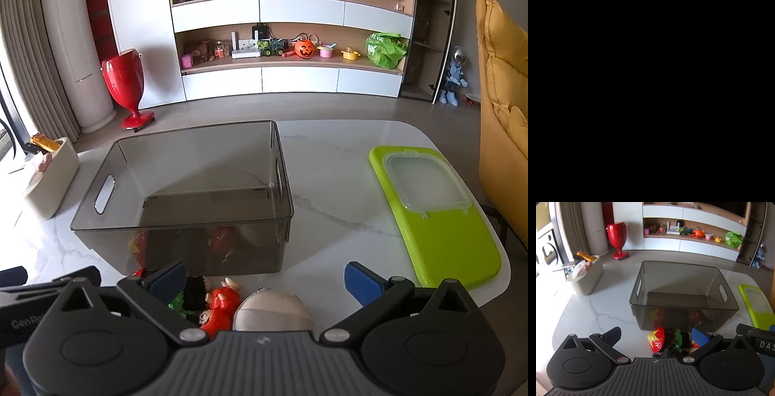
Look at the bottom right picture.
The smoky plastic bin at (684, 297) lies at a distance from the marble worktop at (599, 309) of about 422 mm.
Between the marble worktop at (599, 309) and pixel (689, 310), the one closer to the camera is pixel (689, 310).
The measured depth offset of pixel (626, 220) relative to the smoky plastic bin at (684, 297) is 908 mm.
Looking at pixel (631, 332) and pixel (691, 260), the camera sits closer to pixel (631, 332).
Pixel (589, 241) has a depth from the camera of 1507 mm.
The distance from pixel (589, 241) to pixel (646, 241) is 1040 mm.
